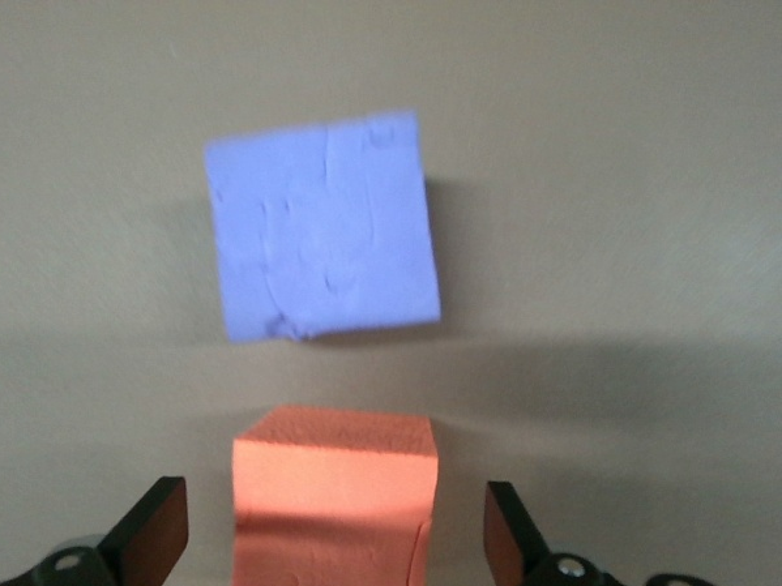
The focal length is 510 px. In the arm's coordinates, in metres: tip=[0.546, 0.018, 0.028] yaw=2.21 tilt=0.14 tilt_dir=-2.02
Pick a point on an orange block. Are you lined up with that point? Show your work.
Orange block: at (333, 486)
Going straight down, the gripper lands at: (336, 510)
Gap right in the image ≈ 0.002 m
Gap up in the image ≈ 0.015 m
Image right, in the arm's axes = (cos(yaw), sin(yaw)) = (cos(2.21), sin(2.21)) = (-0.597, 0.803)
Image up, in the arm's axes = (-sin(yaw), cos(yaw)) = (-0.803, -0.597)
Move = gap right × image right + gap up × image up = 0.002 × (-0.597, 0.803) + 0.015 × (-0.803, -0.597) = (-0.013, -0.007) m
Target = tip + move = (0.546, 0.018) + (-0.013, -0.007) = (0.533, 0.011) m
Distance to move = √((-0.013)² + (-0.007)²) = 0.015 m
Lined up (within 0.02 m)? 0.015 < 0.02, so yes
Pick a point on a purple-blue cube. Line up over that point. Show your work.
Purple-blue cube: at (321, 229)
Going straight down, the gripper lands at: (336, 510)
Gap right in the image ≈ 0.001 m
Gap up in the image ≈ 0.087 m
Image right, in the arm's axes = (cos(yaw), sin(yaw)) = (cos(2.21), sin(2.21)) = (-0.597, 0.803)
Image up, in the arm's axes = (-sin(yaw), cos(yaw)) = (-0.803, -0.597)
Move = gap right × image right + gap up × image up = 0.001 × (-0.597, 0.803) + 0.087 × (-0.803, -0.597) = (-0.070, -0.051) m
Target = tip + move = (0.546, 0.018) + (-0.070, -0.051) = (0.476, -0.033) m
Distance to move = √((-0.070)² + (-0.051)²) = 0.087 m
Lined up already (within 0.02 m)? 0.087 ≥ 0.02, so no
